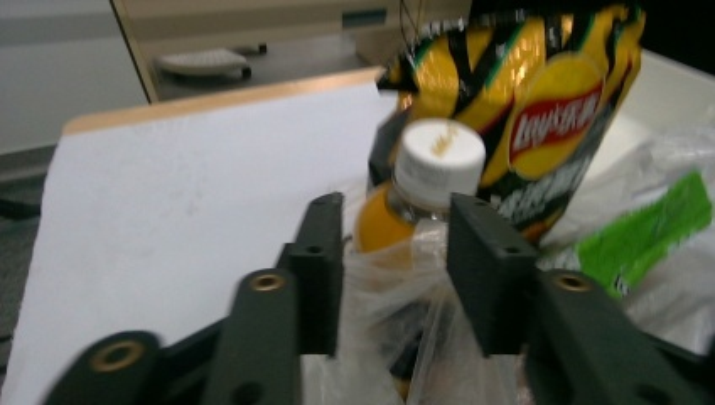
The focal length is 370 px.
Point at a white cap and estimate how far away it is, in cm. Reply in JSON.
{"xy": [442, 154], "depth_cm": 12.6}
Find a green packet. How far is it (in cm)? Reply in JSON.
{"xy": [616, 253], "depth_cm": 17.1}
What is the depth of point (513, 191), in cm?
18.5
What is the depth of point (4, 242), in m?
1.059
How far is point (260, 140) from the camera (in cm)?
42.4
